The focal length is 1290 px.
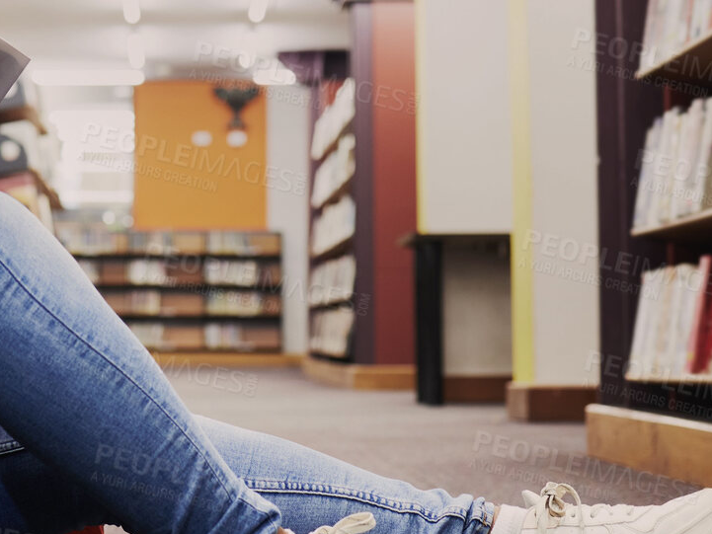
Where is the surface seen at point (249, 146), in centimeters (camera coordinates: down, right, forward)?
(-108, -95, 1153)

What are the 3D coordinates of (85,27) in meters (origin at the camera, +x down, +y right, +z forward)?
(-1.68, -1.89, 8.86)

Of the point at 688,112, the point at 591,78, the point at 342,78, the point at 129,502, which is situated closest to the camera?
the point at 129,502

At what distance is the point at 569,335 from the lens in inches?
182

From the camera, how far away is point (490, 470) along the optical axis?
9.44 ft

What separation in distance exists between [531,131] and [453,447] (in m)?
1.51

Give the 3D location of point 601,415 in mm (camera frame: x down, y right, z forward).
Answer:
(344, 568, 3172)

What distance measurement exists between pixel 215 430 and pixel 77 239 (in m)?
9.93

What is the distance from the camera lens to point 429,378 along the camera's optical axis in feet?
18.6

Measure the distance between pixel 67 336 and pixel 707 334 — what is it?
2.05 meters

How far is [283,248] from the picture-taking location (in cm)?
1127

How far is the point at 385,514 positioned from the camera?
1.17 m

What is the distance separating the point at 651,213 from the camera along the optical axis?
120 inches

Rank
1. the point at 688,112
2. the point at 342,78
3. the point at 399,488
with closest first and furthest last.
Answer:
the point at 399,488 → the point at 688,112 → the point at 342,78

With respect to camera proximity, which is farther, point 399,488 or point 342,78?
point 342,78

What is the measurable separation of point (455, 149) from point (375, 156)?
124cm

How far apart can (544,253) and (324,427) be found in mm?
1042

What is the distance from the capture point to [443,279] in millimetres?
5949

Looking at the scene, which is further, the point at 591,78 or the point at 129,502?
the point at 591,78

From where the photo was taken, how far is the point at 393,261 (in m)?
7.39

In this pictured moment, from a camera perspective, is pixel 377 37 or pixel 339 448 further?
pixel 377 37

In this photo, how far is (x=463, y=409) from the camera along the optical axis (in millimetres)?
5407

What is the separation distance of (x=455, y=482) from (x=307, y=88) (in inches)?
353
